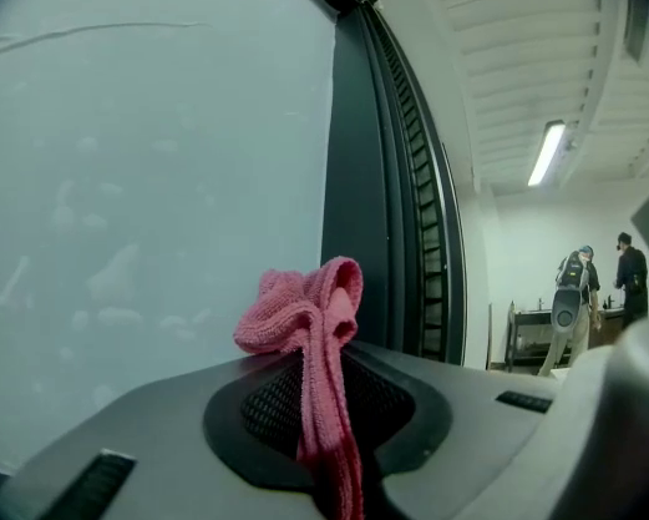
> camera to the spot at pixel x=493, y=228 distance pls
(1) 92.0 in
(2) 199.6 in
(1) 92.0 in
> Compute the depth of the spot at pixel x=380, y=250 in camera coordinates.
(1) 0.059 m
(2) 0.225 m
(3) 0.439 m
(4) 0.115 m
(4) 0.115 m
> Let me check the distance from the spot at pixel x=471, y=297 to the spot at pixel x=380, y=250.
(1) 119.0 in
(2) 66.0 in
(1) 119.0 in
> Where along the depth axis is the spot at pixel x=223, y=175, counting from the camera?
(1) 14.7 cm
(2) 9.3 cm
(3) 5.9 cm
(2) 9.3 cm
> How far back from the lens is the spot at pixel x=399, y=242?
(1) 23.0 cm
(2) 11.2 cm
(2) 11.2 cm
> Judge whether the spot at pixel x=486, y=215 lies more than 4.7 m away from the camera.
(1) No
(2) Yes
(1) No
